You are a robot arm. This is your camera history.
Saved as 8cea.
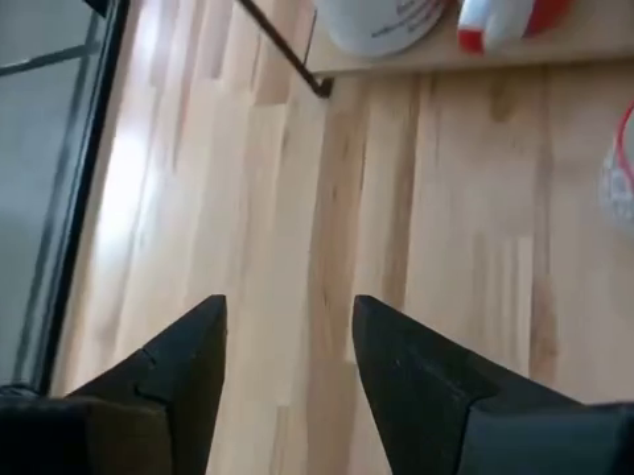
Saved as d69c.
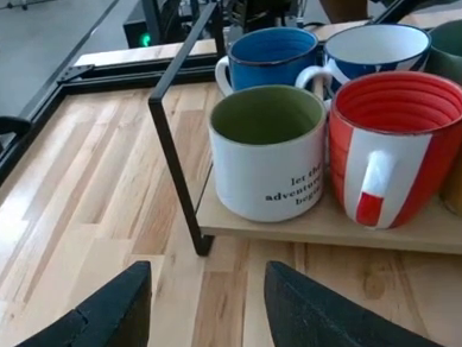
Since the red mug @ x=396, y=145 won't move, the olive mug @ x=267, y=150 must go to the right in the image to meet it.
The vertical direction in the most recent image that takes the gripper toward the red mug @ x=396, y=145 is up.
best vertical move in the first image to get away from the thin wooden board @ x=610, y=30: down
